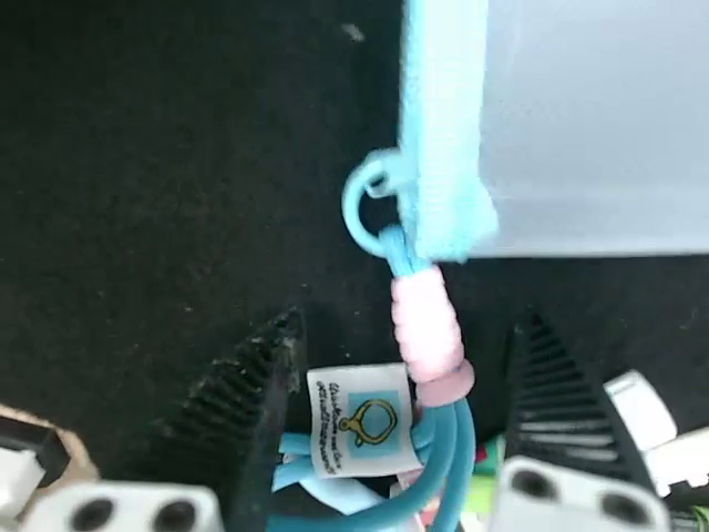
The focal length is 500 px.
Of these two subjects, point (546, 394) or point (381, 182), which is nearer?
point (546, 394)

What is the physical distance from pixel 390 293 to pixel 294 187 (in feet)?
0.13

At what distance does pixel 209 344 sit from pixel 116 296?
0.03 m

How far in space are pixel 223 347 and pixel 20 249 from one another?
0.06m

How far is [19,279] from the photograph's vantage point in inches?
5.10

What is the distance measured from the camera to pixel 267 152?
0.12 metres

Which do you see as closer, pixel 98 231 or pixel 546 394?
pixel 546 394

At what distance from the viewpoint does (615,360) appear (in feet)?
0.50

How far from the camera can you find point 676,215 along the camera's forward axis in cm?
13.3

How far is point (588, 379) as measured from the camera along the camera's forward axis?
9.7cm

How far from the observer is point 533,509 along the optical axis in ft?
0.24

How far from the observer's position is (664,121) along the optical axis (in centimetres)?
12.3

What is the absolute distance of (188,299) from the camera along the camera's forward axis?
0.13m

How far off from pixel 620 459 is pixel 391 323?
0.07 meters

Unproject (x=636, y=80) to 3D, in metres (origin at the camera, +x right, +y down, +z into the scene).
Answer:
(0.068, -0.043, 0.119)

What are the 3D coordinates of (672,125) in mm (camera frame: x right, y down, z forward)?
(80, -33, 123)

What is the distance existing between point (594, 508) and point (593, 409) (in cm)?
2.2

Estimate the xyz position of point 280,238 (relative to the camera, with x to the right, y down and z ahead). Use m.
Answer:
(-0.017, -0.006, 0.129)

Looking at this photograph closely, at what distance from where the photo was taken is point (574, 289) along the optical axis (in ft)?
0.46

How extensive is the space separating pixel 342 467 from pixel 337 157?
85mm
